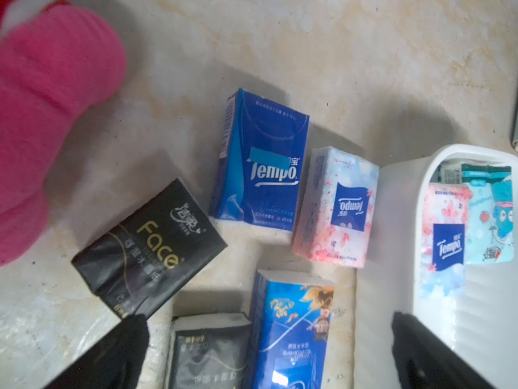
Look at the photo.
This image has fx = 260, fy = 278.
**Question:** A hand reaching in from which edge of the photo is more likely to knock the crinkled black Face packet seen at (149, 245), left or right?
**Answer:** left

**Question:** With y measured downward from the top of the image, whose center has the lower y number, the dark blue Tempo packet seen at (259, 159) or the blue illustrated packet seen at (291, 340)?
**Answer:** the dark blue Tempo packet

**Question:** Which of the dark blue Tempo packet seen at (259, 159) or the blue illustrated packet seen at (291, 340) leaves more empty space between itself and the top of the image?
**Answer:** the blue illustrated packet

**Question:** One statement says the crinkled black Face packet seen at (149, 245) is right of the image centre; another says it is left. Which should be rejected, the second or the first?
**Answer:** the first

